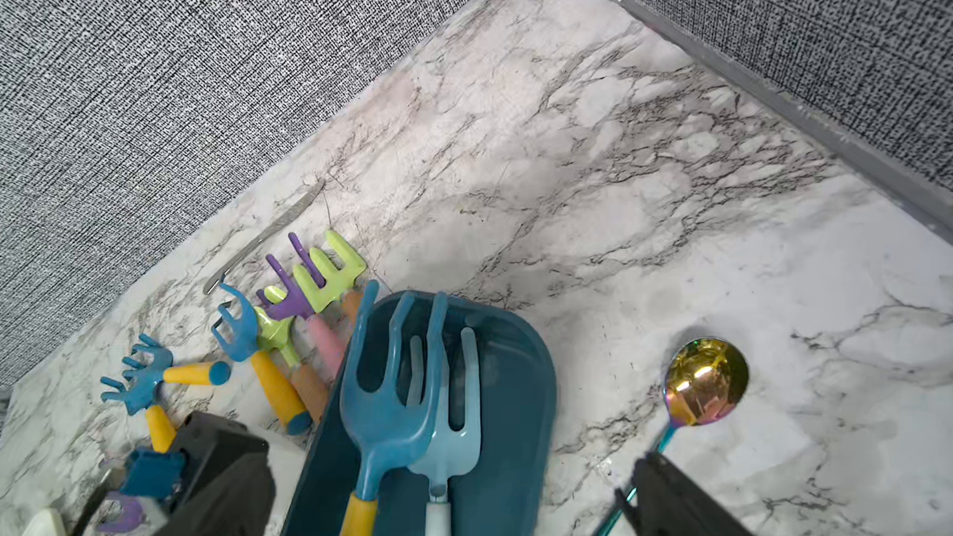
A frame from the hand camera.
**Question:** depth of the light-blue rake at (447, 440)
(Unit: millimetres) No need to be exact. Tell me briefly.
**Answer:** That's 295 mm.

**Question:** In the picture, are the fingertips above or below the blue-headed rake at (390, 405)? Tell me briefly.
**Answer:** In the picture, the fingertips are below the blue-headed rake at (390, 405).

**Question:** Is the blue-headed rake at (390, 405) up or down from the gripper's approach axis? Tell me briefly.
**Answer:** Move the gripper down.

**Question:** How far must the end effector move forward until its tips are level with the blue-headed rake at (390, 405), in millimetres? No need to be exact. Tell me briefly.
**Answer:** 122 mm from the fingertips.

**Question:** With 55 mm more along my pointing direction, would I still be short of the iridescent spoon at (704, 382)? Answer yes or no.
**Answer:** yes

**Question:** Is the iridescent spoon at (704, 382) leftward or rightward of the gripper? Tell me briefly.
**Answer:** Hmm, right.

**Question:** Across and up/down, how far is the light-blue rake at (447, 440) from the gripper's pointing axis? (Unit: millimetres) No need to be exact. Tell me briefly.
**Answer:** It's 4 mm to the left and 158 mm down.

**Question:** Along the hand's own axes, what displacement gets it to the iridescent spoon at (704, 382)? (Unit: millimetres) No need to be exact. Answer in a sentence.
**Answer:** Move the gripper 149 mm to the right, 72 mm down and 112 mm forward.

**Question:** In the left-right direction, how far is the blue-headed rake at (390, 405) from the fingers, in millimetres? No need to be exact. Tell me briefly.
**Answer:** Estimate: 41 mm to the left.

